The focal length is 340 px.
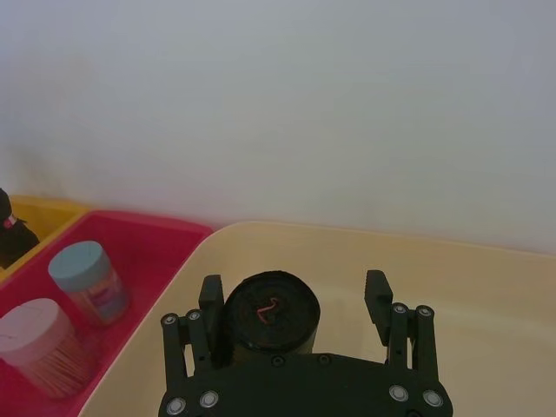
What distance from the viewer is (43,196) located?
477mm

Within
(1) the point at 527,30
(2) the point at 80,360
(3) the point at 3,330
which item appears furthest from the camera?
(2) the point at 80,360

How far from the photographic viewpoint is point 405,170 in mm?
293

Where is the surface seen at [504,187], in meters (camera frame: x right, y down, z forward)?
(0.183, -0.017, 0.276)

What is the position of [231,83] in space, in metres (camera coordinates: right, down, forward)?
(-0.040, -0.107, 0.295)

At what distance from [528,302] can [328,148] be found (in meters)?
0.226

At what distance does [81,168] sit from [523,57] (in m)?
0.451

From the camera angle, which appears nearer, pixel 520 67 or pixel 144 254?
pixel 520 67

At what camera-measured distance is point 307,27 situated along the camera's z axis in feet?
0.822

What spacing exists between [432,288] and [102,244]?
0.385 meters

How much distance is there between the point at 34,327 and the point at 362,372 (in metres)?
0.277

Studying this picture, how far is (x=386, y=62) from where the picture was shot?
24.9cm

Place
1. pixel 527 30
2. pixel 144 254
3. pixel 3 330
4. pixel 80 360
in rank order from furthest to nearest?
pixel 144 254 → pixel 80 360 → pixel 3 330 → pixel 527 30

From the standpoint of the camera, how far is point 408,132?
0.896 ft

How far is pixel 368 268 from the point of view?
1.115 ft

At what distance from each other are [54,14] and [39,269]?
25.2 centimetres

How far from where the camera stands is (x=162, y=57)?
0.300 meters

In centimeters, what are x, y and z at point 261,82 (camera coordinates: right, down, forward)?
(-1.4, -10.4, 28.6)

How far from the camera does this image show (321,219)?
349 mm

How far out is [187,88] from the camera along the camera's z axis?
310mm

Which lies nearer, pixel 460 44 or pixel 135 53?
pixel 460 44

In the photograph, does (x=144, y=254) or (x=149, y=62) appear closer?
(x=149, y=62)

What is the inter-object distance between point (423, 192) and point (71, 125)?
0.377 metres
